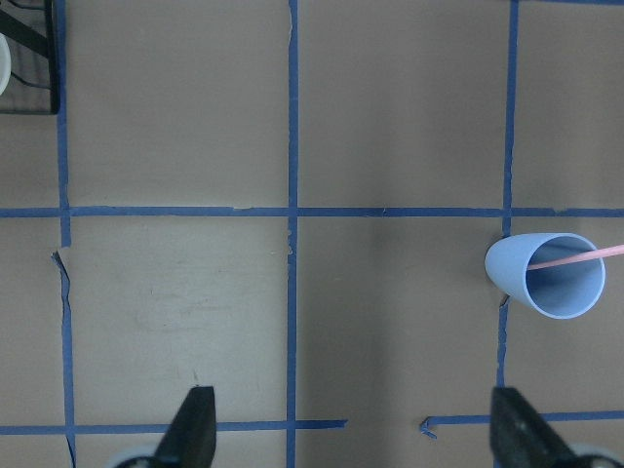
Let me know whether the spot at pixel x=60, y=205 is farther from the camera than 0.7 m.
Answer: no
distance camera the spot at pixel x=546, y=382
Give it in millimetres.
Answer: 522 mm or so.
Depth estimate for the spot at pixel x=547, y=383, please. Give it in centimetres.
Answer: I'd estimate 52.2 cm.
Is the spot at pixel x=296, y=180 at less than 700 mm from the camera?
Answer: yes
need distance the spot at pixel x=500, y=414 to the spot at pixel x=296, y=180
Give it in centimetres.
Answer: That's roughly 37.9 cm.
